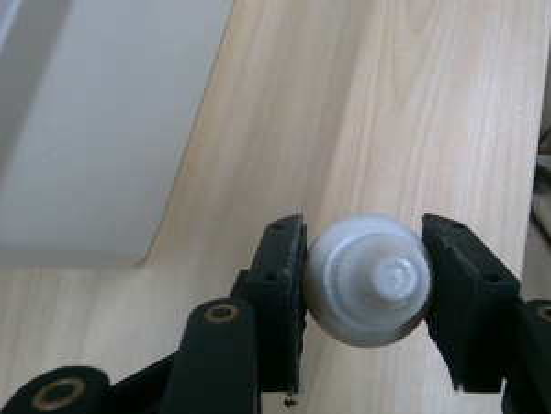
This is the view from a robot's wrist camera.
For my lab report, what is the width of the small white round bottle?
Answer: around 28 millimetres
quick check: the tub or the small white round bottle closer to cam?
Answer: the small white round bottle
